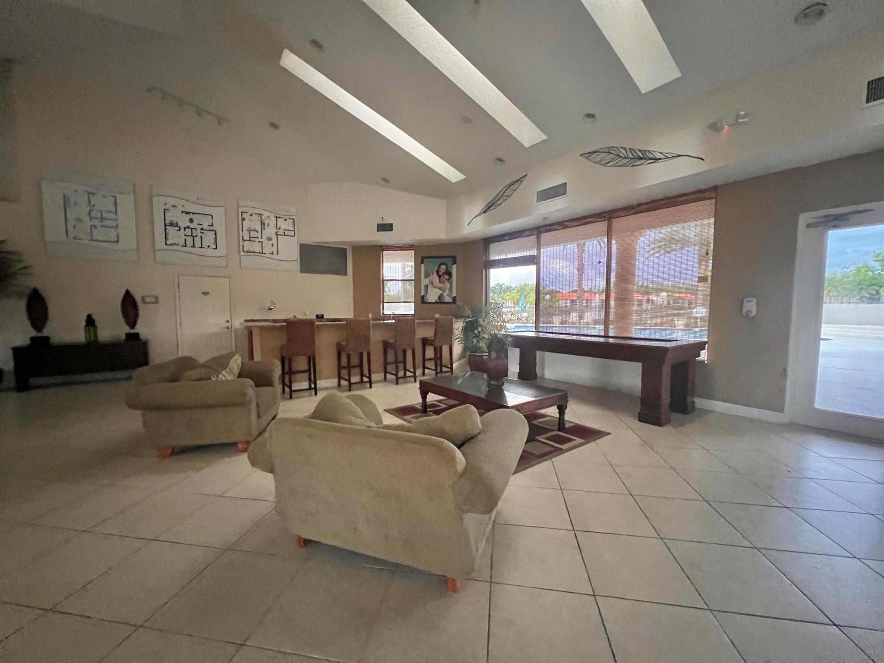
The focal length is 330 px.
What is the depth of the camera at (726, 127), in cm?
355.4
